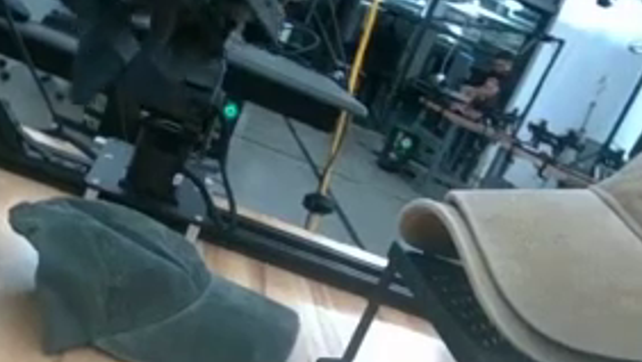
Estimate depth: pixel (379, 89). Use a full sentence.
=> From the viewpoint of this photo, pixel (379, 89) is 5.91 meters away.
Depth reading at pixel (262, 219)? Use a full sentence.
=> From the lens, pixel (262, 219) is about 0.85 meters away.
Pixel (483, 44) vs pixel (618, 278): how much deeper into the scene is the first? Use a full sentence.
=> The offset in depth of pixel (483, 44) relative to pixel (618, 278) is 5.34 meters.
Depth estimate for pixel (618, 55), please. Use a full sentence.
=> Pixel (618, 55) is at a depth of 5.50 meters.
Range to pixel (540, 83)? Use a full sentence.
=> The estimated depth of pixel (540, 83) from the camera is 5.62 meters.
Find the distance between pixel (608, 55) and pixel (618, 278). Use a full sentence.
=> The estimated distance from pixel (618, 278) to pixel (608, 55) is 5.54 meters.
